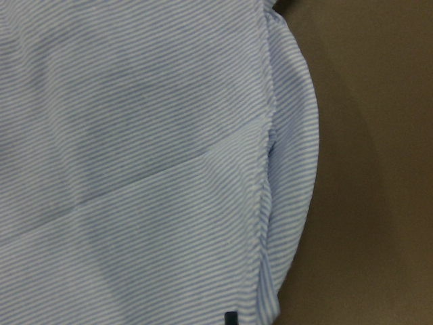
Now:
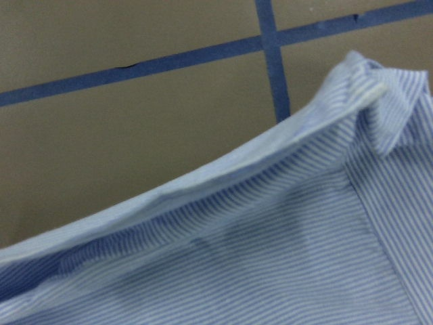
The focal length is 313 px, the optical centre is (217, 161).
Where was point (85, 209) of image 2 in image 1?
out of view
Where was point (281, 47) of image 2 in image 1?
out of view
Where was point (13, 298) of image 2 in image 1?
out of view
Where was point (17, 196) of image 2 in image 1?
out of view
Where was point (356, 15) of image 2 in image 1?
out of view
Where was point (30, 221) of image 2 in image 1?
out of view
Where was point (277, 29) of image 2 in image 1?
out of view
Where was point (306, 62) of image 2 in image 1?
out of view
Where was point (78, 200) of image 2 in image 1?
out of view
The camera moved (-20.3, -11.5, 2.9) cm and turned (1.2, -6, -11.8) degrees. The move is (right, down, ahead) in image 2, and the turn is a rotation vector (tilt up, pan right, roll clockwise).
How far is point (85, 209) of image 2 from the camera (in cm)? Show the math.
Same point in image 1: out of view, so can't triangulate
Depth by eye ≈ 20.3 cm
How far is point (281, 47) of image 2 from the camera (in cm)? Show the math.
Same point in image 1: out of view, so can't triangulate
Depth by eye ≈ 19.0 cm
